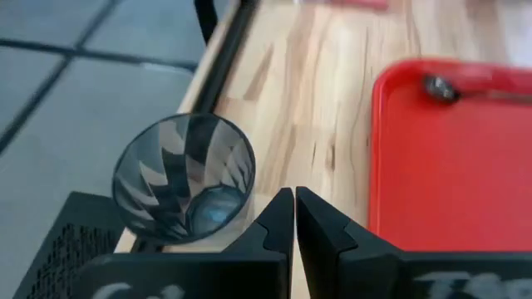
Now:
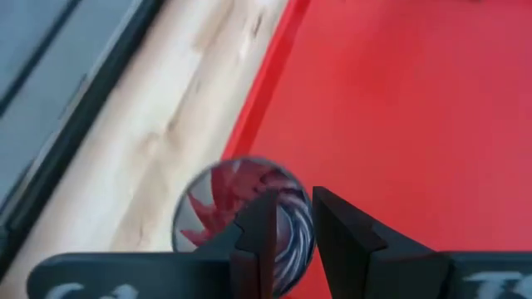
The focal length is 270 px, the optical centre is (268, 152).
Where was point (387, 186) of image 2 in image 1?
out of view
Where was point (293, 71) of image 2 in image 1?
[400, 206]
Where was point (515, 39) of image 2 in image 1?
out of view
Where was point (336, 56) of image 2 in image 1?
[445, 179]
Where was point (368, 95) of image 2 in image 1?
[508, 232]
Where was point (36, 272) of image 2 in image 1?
on the gripper
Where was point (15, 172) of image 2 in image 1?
out of view
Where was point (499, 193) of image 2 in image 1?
out of view
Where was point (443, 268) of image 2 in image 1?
on the gripper
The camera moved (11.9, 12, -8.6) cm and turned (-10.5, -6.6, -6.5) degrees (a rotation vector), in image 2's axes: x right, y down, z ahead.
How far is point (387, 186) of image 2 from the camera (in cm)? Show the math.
Match in image 1: out of view, so can't triangulate
Depth ≈ 27.6 cm
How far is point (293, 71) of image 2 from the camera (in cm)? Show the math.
Match in image 1: (400, 206)
Lens distortion: small
Without the rotation = (400, 206) rotated by (10.5, 6.6, 6.5) degrees = (432, 175)
Disparity in x = 432 − 293 = 139 px
Pixels from centre = 432 − 268 = 164 px
Depth = (focal length × move right − pixels from centre × move ahead) ÷ disparity = (270 × 11.9 − 164 × (-8.6)) ÷ 139 = (3213 − (-1410.4)) ÷ 139 = 4623.4 ÷ 139 = 33.3 cm
